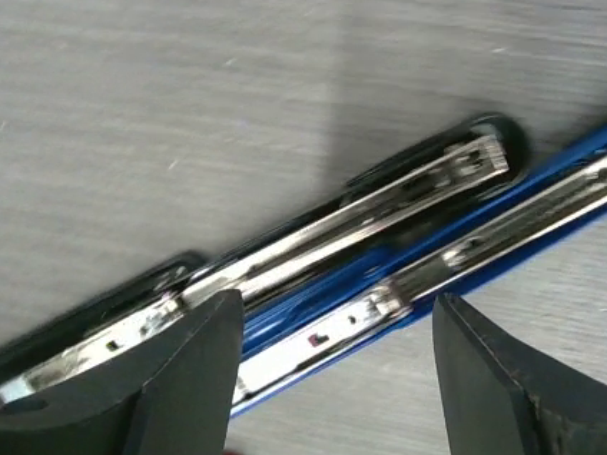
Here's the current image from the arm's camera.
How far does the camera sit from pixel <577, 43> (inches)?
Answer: Its depth is about 7.5 inches.
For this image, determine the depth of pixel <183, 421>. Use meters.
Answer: It's 0.100 meters away.
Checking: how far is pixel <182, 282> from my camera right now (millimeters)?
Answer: Looks like 234 millimeters.
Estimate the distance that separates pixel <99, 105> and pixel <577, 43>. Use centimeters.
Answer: Roughly 18.7 centimeters.
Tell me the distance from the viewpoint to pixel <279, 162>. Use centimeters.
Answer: Somewhere near 22.5 centimeters.
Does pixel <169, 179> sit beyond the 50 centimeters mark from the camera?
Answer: Nope
